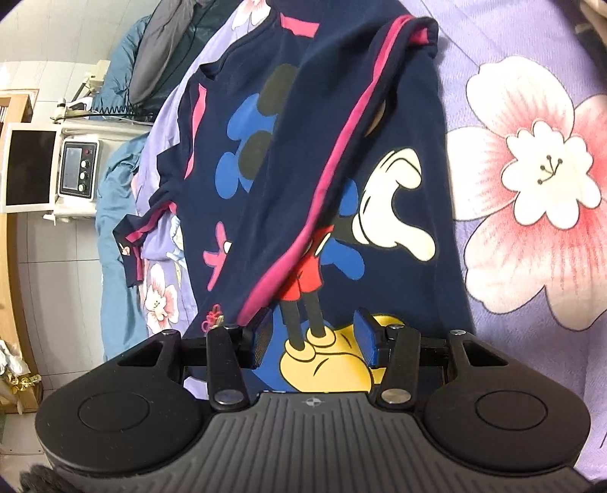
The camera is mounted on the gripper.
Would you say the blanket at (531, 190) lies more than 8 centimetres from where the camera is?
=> Yes.
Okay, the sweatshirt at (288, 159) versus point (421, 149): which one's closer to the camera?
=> Point (421, 149).
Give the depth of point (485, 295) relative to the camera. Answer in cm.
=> 13.7 centimetres.
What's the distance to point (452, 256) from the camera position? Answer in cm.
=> 15.3 centimetres.
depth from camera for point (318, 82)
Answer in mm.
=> 218 millimetres.
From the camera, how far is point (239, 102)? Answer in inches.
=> 12.0 inches.
